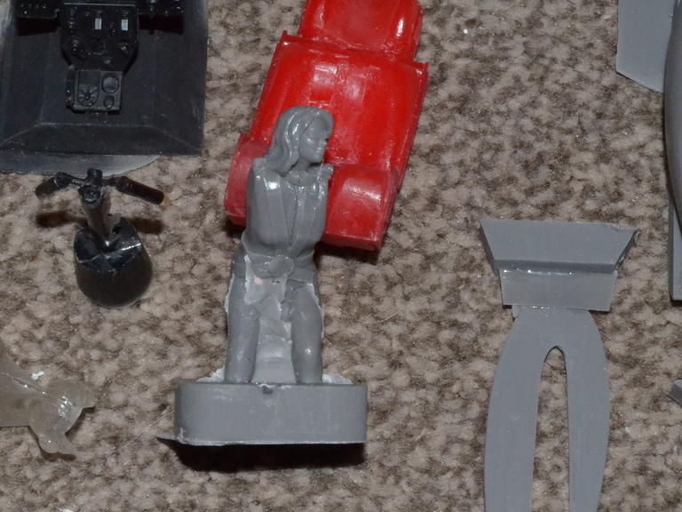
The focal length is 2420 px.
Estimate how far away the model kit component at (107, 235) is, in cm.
45.2
